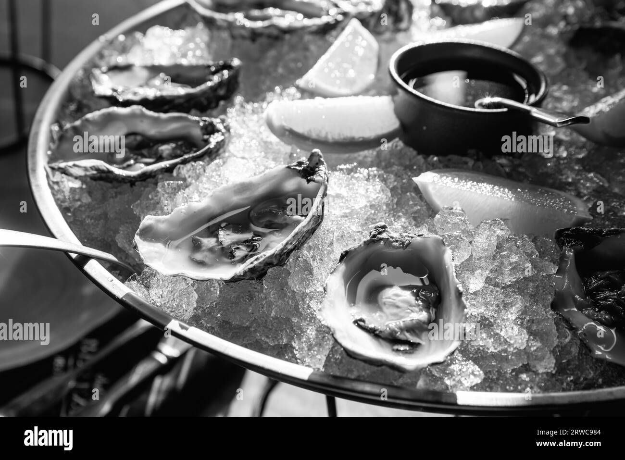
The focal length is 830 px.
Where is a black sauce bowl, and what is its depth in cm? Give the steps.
Location: (455, 119)
Endpoints: (393, 99), (543, 99)
Apparent span = 543 − 393 = 150 px
Actual span ≈ 6.9 cm
Depth = focal length × actual span ÷ apparent span = 830 × 6.9 ÷ 150 = 38.2 cm
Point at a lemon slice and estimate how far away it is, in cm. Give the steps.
Location: (502, 201)
Endpoints: (412, 179), (591, 219)
Apparent span = √((591 − 412)² + (219 − 179)²) = 183 px
Actual span ≈ 8.0 cm
Depth = focal length × actual span ÷ apparent span = 830 × 8.0 ÷ 183 = 36.3 cm
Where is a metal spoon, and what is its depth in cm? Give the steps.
Location: (533, 111)
Endpoints: (475, 101), (589, 122)
Apparent span = √((589 − 475)² + (122 − 101)²) = 116 px
Actual span ≈ 5.1 cm
Depth = focal length × actual span ÷ apparent span = 830 × 5.1 ÷ 116 = 36.5 cm
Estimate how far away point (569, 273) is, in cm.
32.3
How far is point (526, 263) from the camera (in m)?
0.327
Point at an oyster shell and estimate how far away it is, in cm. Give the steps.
Location: (239, 225)
Endpoints: (145, 262), (325, 191)
Apparent span = √((325 − 145)² + (262 − 191)²) = 193 px
Actual span ≈ 8.1 cm
Depth = focal length × actual span ÷ apparent span = 830 × 8.1 ÷ 193 = 34.8 cm
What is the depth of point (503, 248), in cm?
33.4
